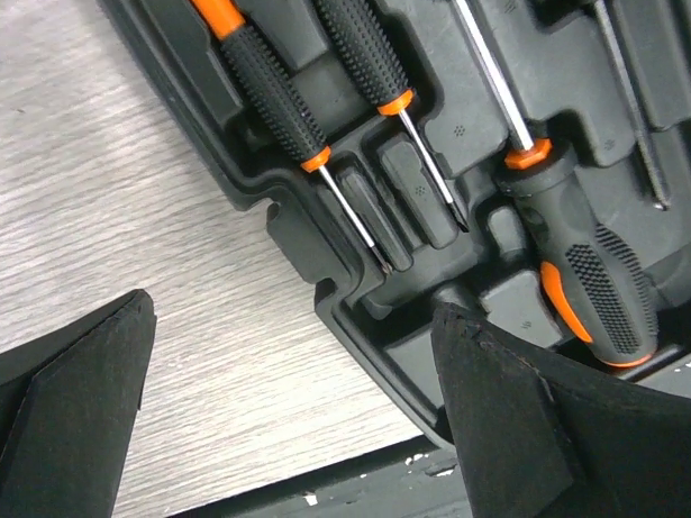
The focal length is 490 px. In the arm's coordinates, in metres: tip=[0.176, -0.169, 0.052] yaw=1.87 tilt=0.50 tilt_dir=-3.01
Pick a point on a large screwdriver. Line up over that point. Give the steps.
Large screwdriver: at (276, 101)
Spot straight below the gripper: (283, 255)
Gap right in the image ≈ -0.002 m
Gap up in the image ≈ 0.060 m
Image right, in the arm's axes = (cos(yaw), sin(yaw)) = (cos(1.87), sin(1.87)) = (-0.295, 0.956)
Image up, in the arm's axes = (-sin(yaw), cos(yaw)) = (-0.956, -0.295)
Move = gap right × image right + gap up × image up = -0.002 × (-0.295, 0.956) + 0.060 × (-0.956, -0.295) = (-0.057, -0.020) m
New position = tip + move = (0.176, -0.169) + (-0.057, -0.020) = (0.119, -0.189) m
Length of the move = √((-0.057)² + (-0.020)²) = 0.060 m
Lined up before moving (within 0.02 m)? 0.060 ≥ 0.02, so no
